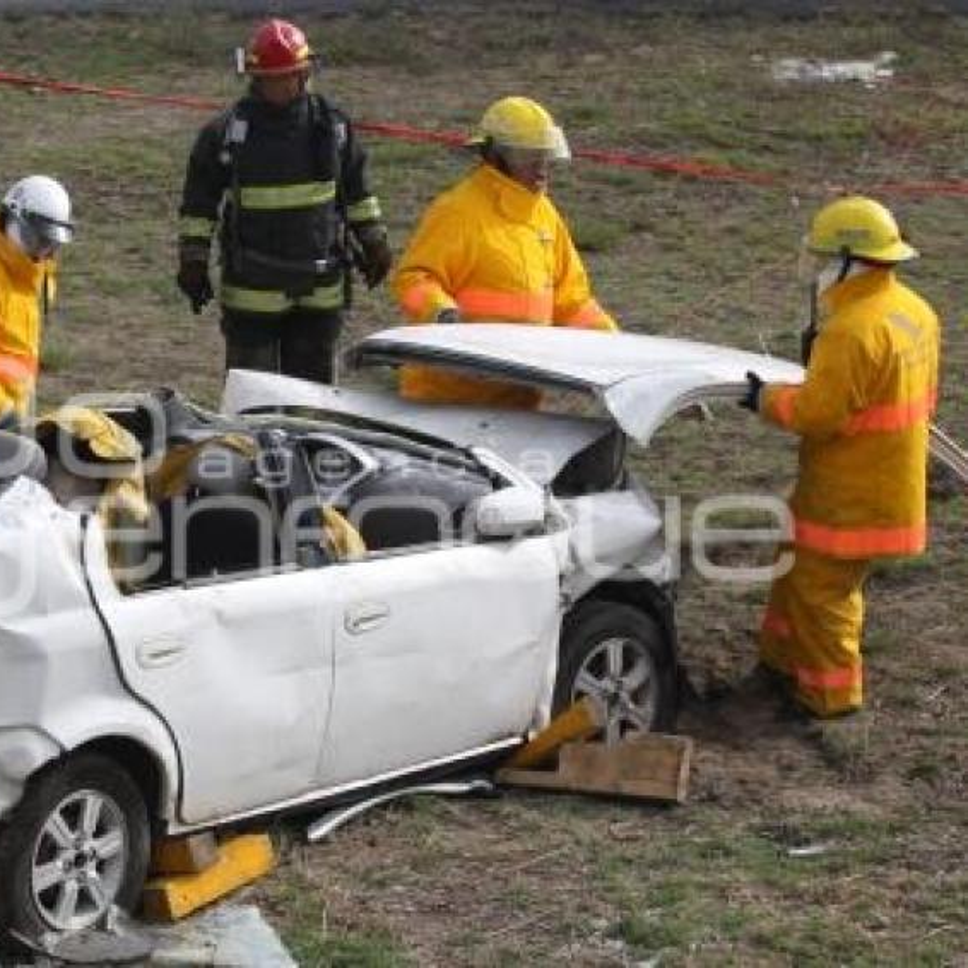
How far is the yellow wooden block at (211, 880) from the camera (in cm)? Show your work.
Edge pixels: (144, 911), (273, 844)
Real size ≈ 38.7 cm
Size in the image = √((273 - 144)² + (911 - 844)²) = 145 px
Focal length ≈ 3790 px
Distance = focal length · real size / size in the image = 3790 · 38.7 / 145 = 1011.5 cm
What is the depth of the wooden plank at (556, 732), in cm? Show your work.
Edge pixels: (507, 767), (603, 703)
Real size ≈ 34.9 cm
Size in the image = √((603 - 507)² + (767 - 703)²) = 115 px
Distance = focal length · real size / size in the image = 3790 · 34.9 / 115 = 1150.2 cm
